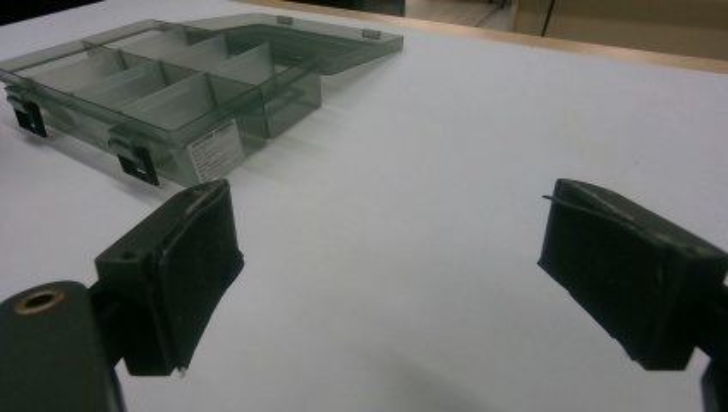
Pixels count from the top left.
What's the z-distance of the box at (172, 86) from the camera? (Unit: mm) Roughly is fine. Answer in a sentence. That's 227 millimeters.
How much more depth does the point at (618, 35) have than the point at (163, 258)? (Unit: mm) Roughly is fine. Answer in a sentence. The gap is 1168 millimeters.
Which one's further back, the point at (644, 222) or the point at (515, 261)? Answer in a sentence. The point at (515, 261) is further away.
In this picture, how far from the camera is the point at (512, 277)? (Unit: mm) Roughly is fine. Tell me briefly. 166 millimeters, roughly.
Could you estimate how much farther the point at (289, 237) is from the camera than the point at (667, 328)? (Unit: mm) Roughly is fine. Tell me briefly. Roughly 120 millimeters farther from the camera.
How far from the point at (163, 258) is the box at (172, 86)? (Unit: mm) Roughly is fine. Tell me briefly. ~199 millimeters
